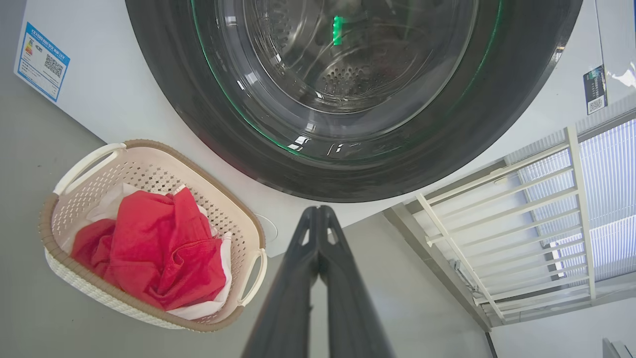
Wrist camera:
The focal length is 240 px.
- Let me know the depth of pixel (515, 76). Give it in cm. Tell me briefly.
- Roughly 27.4 centimetres.
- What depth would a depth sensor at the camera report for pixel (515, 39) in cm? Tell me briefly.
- Estimated at 25.8 centimetres.
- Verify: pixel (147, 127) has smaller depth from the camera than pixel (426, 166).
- No.
